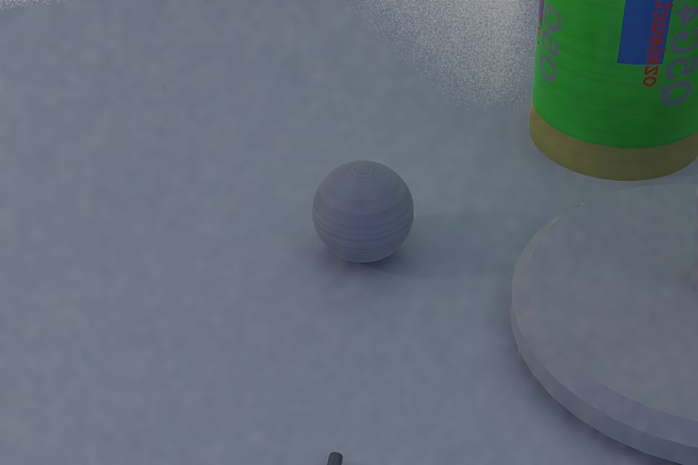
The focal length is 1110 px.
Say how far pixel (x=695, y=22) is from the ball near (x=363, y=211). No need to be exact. Around 5 inches.
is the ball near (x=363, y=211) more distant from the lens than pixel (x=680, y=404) yes
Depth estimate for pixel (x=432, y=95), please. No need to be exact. It's 19 inches away.
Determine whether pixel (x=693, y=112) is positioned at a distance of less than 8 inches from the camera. no
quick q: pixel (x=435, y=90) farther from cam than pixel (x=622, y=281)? yes
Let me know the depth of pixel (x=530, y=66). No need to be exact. Somewhere near 20 inches.
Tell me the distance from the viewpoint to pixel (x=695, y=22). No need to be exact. The camera is 15 inches from pixel (x=695, y=22).
